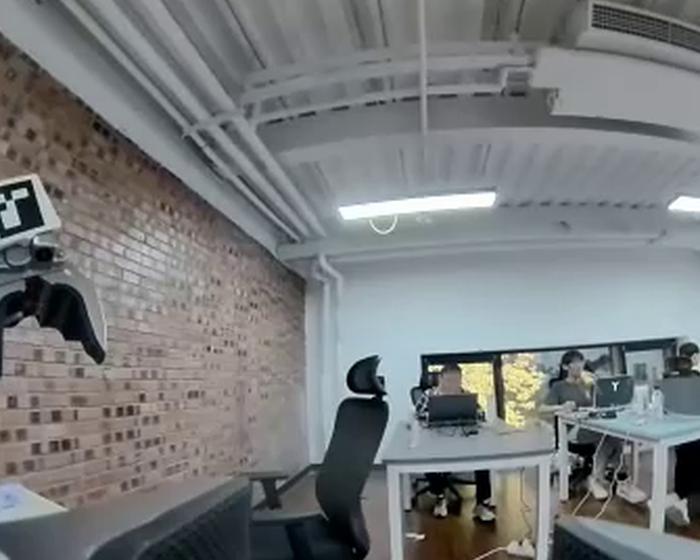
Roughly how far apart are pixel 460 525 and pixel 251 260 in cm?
269.8

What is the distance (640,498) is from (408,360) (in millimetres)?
2567

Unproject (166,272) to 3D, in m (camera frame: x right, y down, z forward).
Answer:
(-1.073, -0.067, 1.770)

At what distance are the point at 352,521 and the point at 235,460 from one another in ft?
4.988

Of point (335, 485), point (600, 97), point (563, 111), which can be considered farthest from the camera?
point (563, 111)

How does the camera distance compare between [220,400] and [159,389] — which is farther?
[220,400]

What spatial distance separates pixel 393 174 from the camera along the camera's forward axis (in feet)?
9.486

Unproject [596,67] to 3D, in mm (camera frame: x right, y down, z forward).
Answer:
(1218, -1180, 1243)

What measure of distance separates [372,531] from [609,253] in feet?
12.895

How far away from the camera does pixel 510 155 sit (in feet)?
8.260

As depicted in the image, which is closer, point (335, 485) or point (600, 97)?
point (335, 485)

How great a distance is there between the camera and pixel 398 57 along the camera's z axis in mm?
1597

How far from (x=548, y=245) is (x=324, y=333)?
257.6 centimetres

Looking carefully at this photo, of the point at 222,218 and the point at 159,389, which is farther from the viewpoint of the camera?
the point at 222,218

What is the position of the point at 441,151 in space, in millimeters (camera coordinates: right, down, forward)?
(744, -1101, 2560)

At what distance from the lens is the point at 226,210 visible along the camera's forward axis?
7.907 ft

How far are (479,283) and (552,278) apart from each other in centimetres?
88.2

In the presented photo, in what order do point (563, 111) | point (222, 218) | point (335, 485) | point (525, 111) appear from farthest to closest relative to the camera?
point (222, 218) → point (525, 111) → point (563, 111) → point (335, 485)

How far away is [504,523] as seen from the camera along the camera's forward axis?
5.335ft

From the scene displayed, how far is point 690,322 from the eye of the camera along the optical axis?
2.616 m

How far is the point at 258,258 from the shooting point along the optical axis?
2875 mm

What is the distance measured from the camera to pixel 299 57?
1752 millimetres

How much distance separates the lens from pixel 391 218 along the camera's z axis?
3158 mm
